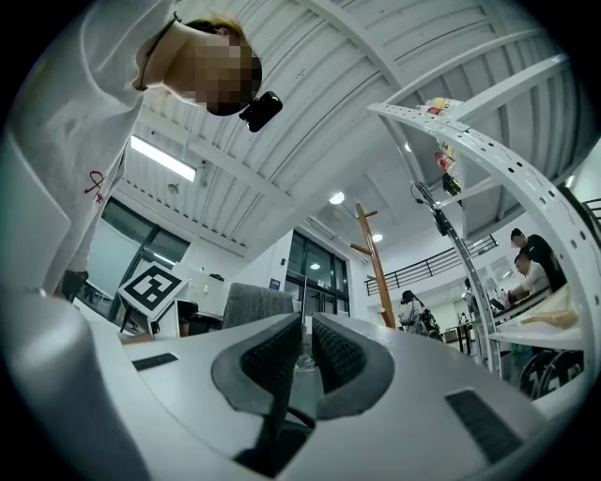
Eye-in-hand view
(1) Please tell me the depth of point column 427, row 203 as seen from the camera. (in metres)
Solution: ~0.63 meters
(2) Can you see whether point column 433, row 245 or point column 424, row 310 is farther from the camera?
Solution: point column 433, row 245
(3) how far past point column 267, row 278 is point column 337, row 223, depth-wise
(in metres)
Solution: ~1.72 meters
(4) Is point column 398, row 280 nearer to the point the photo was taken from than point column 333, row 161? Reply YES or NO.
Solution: NO
